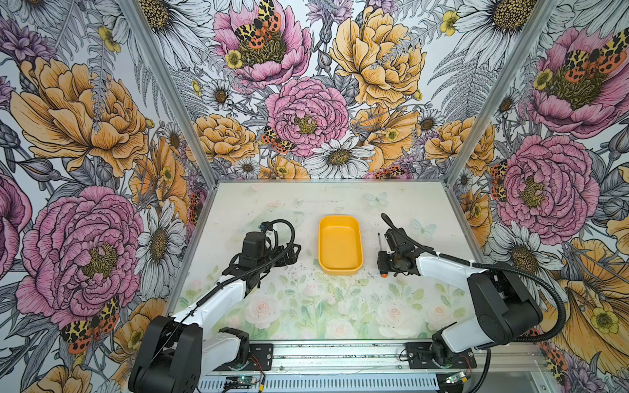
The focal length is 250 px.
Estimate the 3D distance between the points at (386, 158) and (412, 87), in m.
0.334
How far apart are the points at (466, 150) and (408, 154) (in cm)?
25.1
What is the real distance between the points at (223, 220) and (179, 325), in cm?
67.7
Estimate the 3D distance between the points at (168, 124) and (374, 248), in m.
0.918
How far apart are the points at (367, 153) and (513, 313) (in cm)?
84.3
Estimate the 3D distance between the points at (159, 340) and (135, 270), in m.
0.451
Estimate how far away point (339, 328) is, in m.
0.812
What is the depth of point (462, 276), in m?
0.525
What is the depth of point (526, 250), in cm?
82.0
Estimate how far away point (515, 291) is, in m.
0.466
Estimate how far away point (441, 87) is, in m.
0.932
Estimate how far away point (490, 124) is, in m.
0.985
